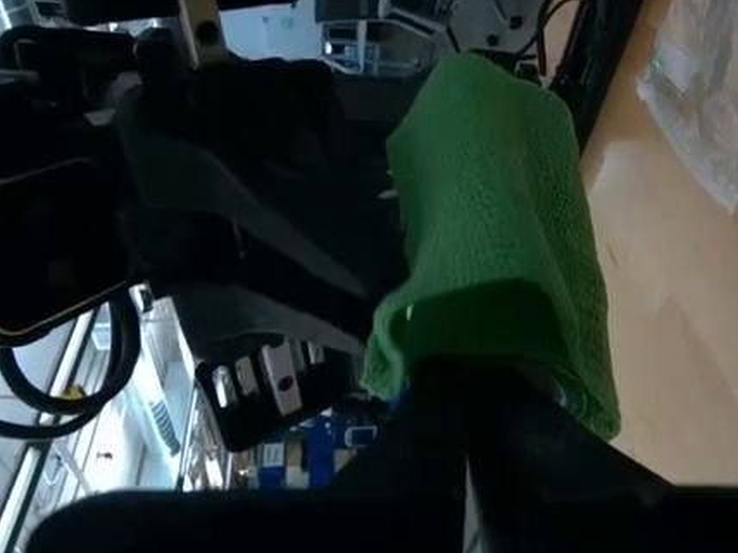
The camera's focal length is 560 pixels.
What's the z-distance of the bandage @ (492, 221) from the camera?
10.3 cm
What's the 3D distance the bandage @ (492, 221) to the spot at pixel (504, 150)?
2.2 cm
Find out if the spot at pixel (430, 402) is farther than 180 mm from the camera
no
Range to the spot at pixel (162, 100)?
14.1 cm
